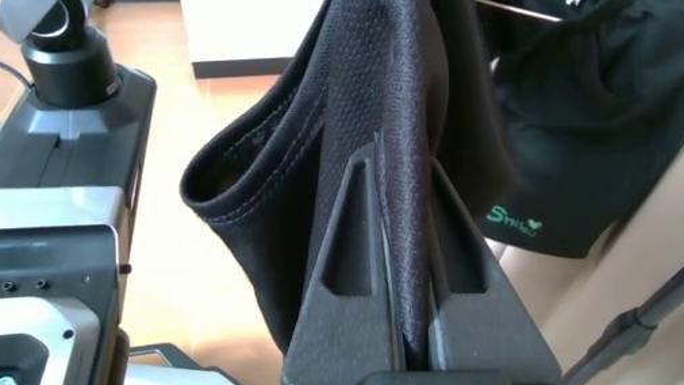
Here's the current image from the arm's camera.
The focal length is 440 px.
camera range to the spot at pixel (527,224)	0.665 meters
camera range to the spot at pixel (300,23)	1.943 meters
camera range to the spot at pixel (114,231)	0.425 meters
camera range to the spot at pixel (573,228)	0.634 meters
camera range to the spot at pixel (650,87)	0.477 meters
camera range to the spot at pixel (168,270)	1.327 meters
